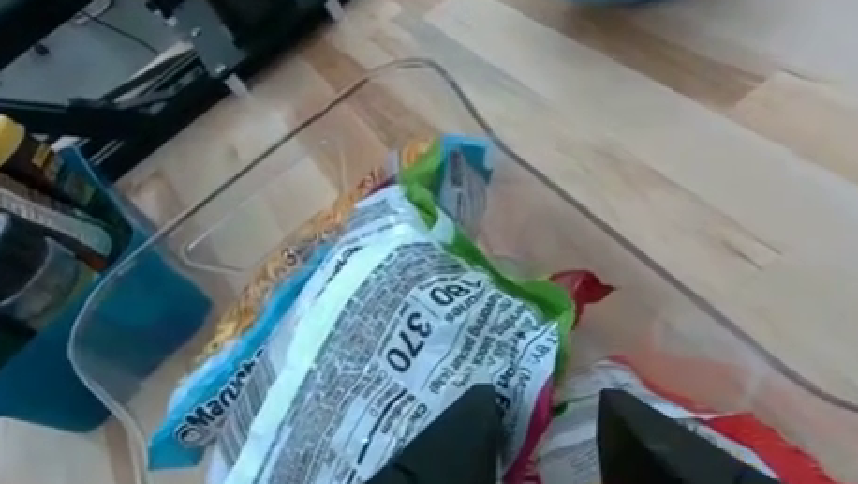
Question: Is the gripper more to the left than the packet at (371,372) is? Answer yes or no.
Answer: no

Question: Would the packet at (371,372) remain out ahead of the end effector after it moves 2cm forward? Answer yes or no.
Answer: yes

